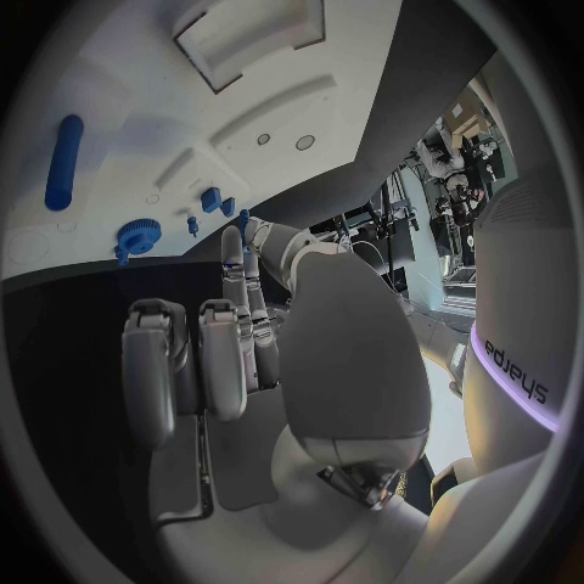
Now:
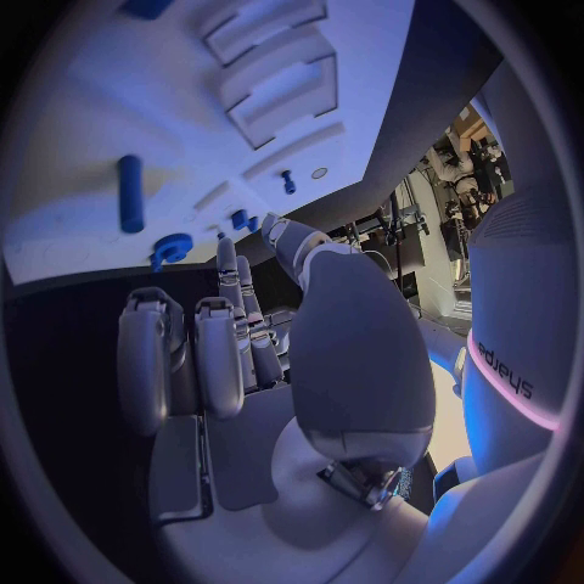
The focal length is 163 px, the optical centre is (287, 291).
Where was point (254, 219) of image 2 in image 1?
[230, 202]
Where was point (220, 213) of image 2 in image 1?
[187, 191]
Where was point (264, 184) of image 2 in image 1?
[238, 153]
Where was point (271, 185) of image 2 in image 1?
[247, 155]
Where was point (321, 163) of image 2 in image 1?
[307, 129]
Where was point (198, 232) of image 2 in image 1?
[166, 218]
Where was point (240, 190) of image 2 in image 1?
[208, 161]
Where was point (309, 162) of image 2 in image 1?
[292, 126]
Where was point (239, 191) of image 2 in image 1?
[206, 162]
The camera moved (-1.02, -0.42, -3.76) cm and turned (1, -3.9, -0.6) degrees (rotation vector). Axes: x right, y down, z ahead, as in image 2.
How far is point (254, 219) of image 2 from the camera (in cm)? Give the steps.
In image 1: (230, 202)
Lens distortion: too large to triangulate
Depth by eye ≈ 24.4 cm
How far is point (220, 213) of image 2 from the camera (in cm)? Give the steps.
In image 1: (187, 191)
Lens distortion: too large to triangulate
Depth by eye ≈ 19.8 cm
